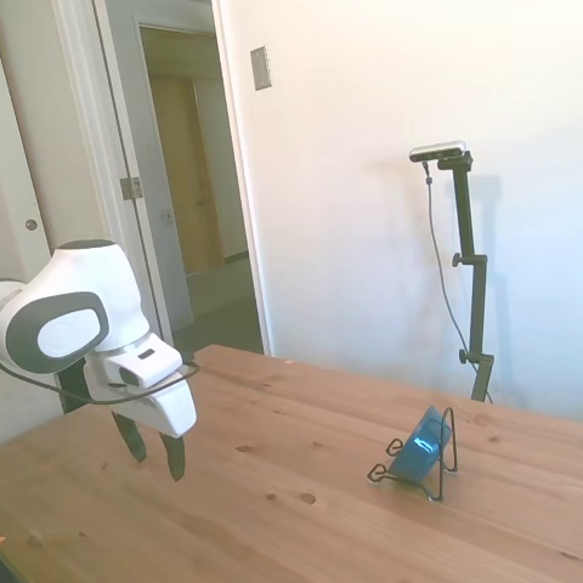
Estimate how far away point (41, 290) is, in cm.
52.5
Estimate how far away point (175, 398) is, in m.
0.60
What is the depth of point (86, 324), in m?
0.54
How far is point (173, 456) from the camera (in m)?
0.66
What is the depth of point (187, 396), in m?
0.61
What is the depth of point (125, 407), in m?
0.66
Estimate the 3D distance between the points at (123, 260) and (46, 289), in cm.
9.6
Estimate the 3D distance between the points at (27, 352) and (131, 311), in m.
0.13
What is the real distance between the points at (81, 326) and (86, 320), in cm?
0.9
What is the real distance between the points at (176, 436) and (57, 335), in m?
0.23
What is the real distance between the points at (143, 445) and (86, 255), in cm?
32.9
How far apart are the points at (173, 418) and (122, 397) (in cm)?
10.7
